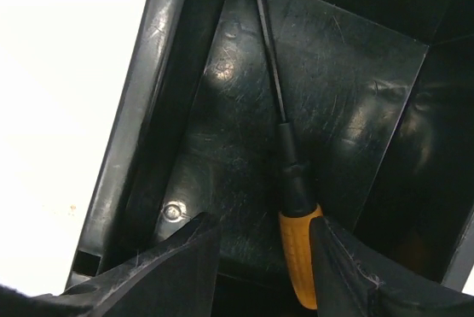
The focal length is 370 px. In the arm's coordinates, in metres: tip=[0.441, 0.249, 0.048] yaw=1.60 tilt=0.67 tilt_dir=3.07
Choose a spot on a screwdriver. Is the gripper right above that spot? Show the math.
Screwdriver: pixel (299, 210)
Where the gripper would land: (258, 198)
Gap right in the image ~ 0.017 m
Gap up in the image ~ 0.001 m
Image right, in the arm's axes = (cos(yaw), sin(yaw)) = (cos(1.60), sin(1.60)) = (-0.029, 1.000)
Image up, in the arm's axes = (-sin(yaw), cos(yaw)) = (-1.000, -0.029)
Move = gap right * image right + gap up * image up = 0.017 * (-0.029, 1.000) + 0.001 * (-1.000, -0.029) = (-0.001, 0.017) m
New position = tip + move = (0.441, 0.249) + (-0.001, 0.017) = (0.440, 0.266) m
Length of the move = sqrt((-0.001)**2 + 0.017**2) = 0.017 m
Lined up (within 0.02 m)? 0.017 < 0.02, so yes
